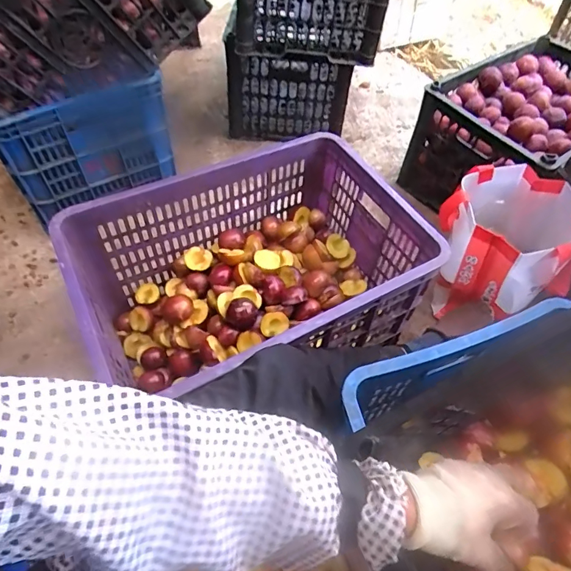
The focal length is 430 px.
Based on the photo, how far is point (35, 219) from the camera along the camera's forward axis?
1.05 metres

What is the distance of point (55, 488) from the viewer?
216 mm

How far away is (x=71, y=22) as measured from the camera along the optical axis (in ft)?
2.47

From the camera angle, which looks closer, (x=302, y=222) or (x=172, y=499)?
(x=172, y=499)

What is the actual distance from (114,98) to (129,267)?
0.39m

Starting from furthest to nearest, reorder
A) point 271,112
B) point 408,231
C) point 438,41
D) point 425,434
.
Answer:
point 438,41
point 271,112
point 408,231
point 425,434

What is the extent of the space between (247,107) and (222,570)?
1.20m

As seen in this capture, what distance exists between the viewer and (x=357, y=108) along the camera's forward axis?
1379mm

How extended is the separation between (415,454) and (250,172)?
53.8 centimetres

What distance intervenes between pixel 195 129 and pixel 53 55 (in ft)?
1.82

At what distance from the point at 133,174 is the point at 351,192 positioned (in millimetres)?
519

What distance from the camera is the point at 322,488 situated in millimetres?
319

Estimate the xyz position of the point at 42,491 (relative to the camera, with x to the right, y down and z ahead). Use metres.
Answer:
(-0.120, 0.102, 0.210)

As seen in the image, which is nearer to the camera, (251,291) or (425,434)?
(425,434)

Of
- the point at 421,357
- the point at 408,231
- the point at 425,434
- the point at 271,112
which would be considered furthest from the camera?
the point at 271,112

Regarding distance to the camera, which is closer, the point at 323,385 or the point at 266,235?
the point at 323,385

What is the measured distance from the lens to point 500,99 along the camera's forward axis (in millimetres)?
1000

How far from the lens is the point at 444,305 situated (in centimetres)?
93.0

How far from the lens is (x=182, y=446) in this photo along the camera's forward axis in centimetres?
28.7

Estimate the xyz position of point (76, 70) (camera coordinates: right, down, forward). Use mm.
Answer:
(-424, -437, 865)

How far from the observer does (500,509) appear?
14.23 inches

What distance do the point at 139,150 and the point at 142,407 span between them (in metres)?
0.81

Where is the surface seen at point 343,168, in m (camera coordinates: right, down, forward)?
(0.113, -0.227, 0.828)
